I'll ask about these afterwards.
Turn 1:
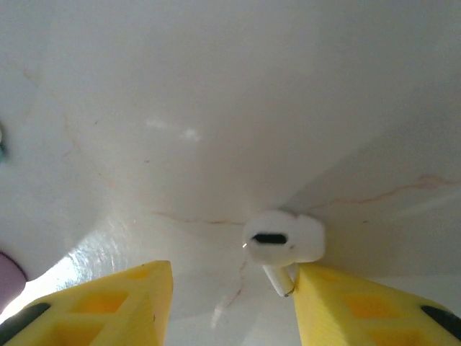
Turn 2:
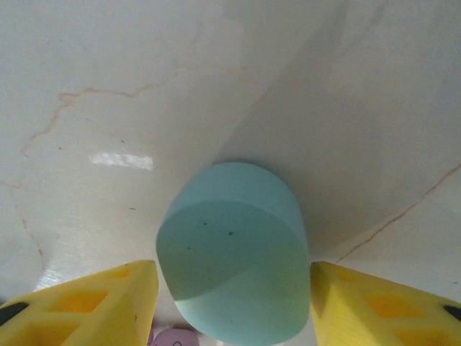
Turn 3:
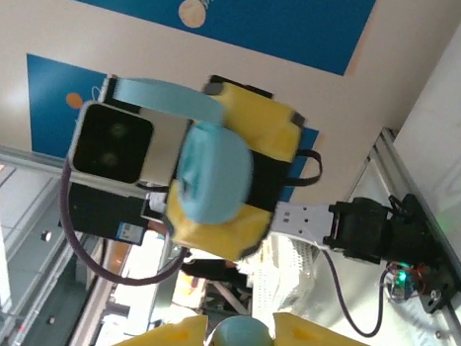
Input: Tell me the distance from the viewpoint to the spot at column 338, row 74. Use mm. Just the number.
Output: 755
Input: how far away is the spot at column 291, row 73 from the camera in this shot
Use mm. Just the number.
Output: 760
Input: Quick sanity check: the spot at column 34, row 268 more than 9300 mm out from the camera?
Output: No
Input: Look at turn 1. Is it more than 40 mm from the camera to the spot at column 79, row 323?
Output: Yes
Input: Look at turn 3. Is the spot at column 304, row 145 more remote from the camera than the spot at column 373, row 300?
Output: Yes
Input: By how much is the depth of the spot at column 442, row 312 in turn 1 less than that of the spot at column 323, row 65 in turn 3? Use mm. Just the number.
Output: 686
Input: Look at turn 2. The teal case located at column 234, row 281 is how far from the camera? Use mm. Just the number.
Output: 77
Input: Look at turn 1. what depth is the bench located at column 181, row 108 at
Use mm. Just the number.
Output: 77
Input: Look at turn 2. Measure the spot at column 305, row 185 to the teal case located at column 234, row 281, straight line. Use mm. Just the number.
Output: 35
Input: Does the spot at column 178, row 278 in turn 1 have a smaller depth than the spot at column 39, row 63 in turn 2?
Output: No
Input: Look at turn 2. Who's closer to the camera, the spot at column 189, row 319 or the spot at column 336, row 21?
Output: spot at column 336, row 21
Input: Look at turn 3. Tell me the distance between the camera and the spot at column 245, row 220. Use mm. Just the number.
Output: 181
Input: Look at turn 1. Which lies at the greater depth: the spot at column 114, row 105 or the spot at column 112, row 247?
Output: spot at column 112, row 247
